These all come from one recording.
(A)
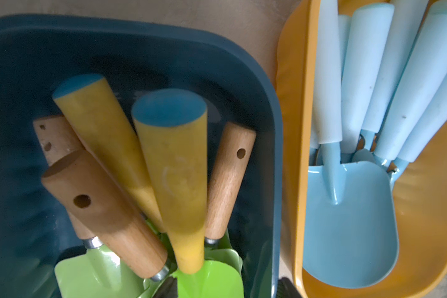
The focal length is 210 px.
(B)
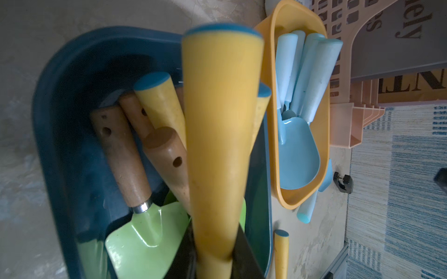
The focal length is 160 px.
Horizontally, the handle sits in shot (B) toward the left.
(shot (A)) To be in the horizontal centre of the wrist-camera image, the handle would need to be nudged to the right.
